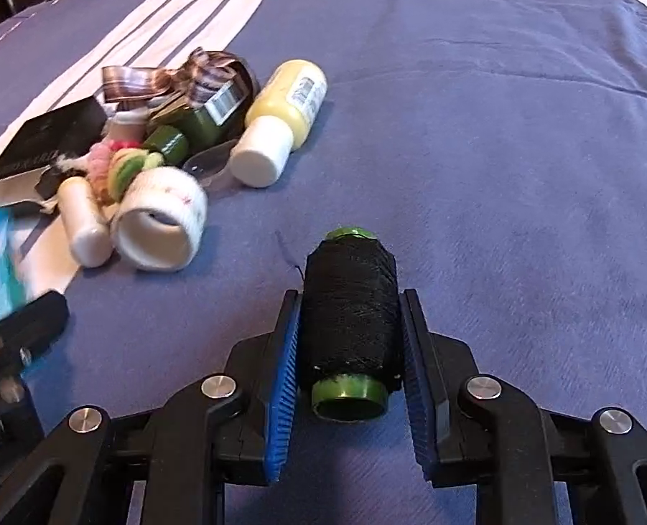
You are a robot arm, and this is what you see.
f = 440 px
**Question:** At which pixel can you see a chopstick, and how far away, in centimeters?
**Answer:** chopstick not visible

**Question:** How far from the camera would you say the spot at pixel (515, 38) is, in centimeters?
**Answer:** 28.6

**Question:** Any spool in view?
**Answer:** yes

